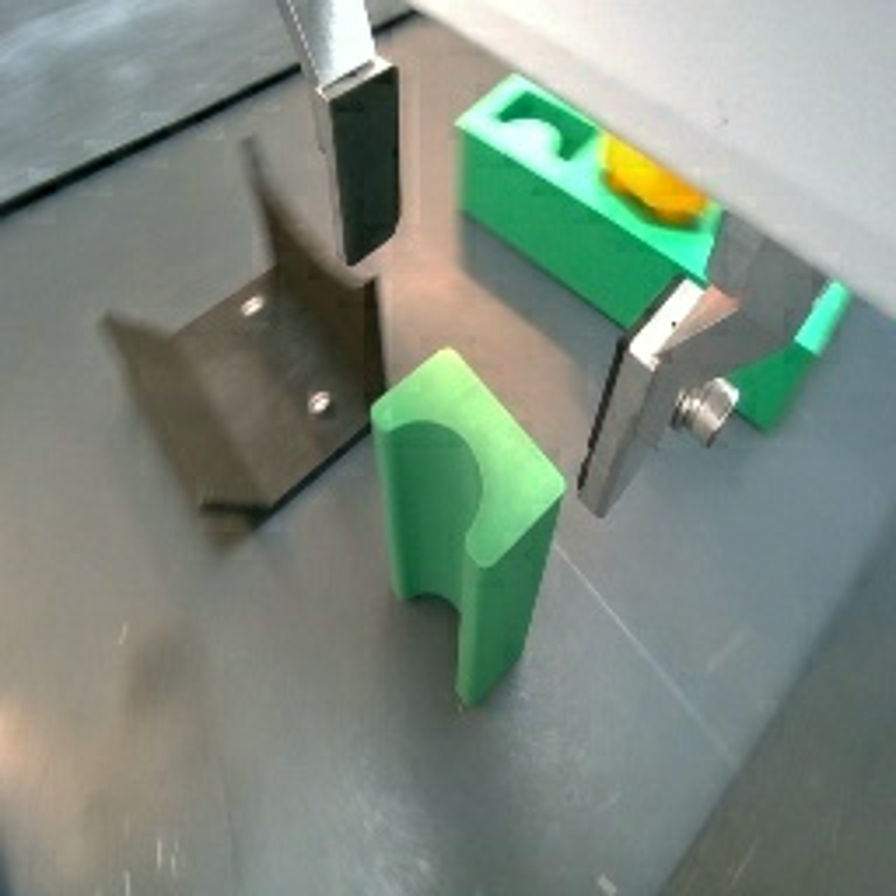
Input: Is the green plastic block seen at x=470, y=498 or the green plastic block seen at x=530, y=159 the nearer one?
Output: The green plastic block seen at x=470, y=498
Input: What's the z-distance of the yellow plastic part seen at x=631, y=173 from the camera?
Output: 30 cm
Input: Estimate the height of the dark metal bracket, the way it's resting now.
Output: 6 cm
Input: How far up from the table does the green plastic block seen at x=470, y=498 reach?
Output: 10 cm
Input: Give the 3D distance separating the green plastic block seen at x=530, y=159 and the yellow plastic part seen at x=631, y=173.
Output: 6 cm
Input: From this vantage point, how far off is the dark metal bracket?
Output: 31 cm
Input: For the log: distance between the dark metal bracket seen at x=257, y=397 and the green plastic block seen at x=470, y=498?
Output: 17 cm
